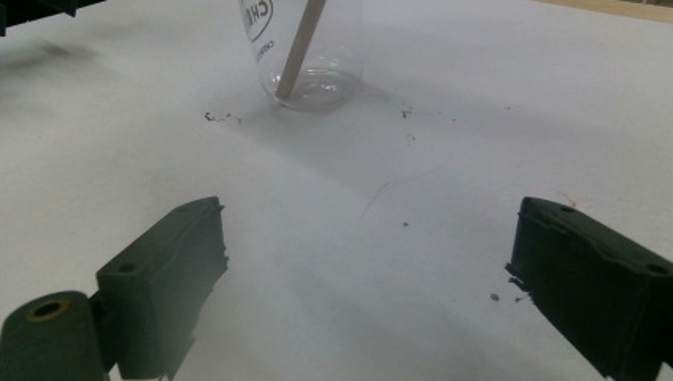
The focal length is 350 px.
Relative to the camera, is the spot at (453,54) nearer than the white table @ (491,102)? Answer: No.
